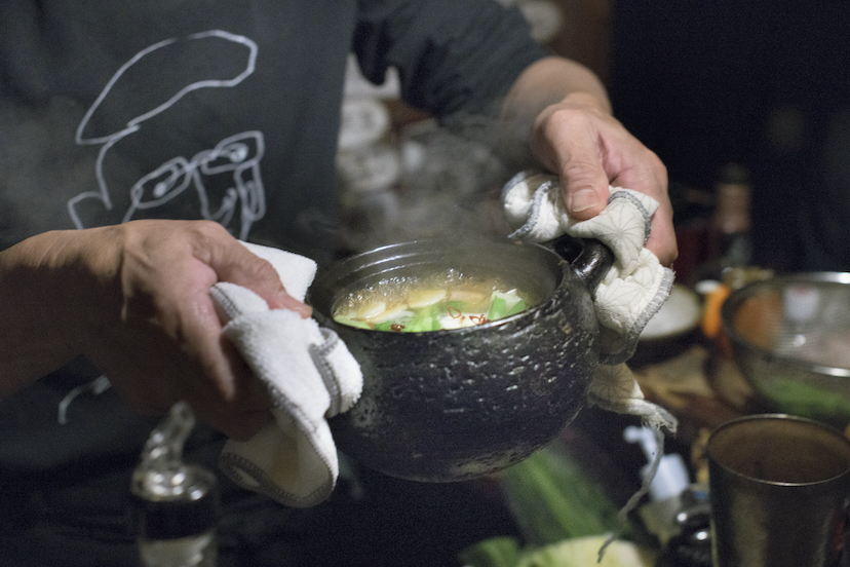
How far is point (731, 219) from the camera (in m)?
1.854
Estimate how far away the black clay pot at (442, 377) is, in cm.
115.4
